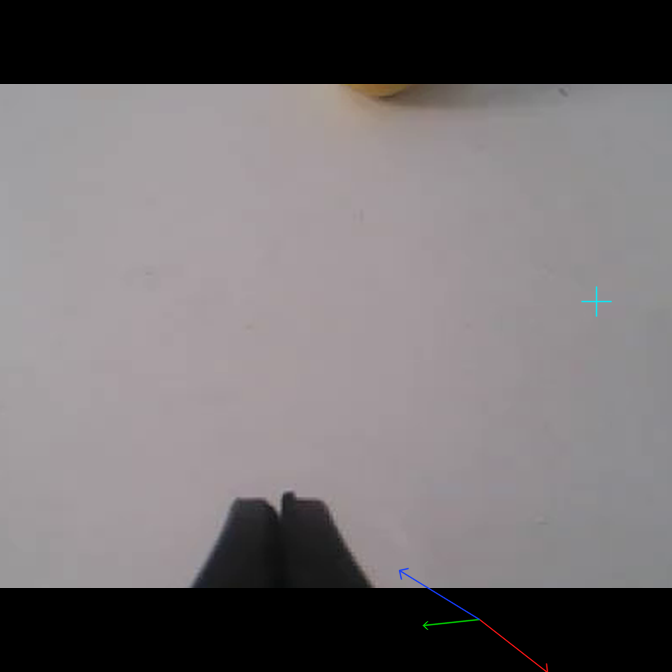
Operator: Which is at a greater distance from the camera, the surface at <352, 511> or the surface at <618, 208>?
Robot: surface at <618, 208>
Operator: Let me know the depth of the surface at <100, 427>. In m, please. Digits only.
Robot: 0.271
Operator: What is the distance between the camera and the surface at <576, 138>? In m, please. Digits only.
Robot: 0.372
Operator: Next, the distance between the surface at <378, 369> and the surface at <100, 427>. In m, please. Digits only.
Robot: 0.094
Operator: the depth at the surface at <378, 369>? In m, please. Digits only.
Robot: 0.286
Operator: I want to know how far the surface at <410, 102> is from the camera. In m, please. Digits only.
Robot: 0.394
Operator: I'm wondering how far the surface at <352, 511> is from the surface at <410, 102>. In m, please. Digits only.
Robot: 0.218
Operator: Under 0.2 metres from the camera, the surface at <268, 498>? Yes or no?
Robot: No.
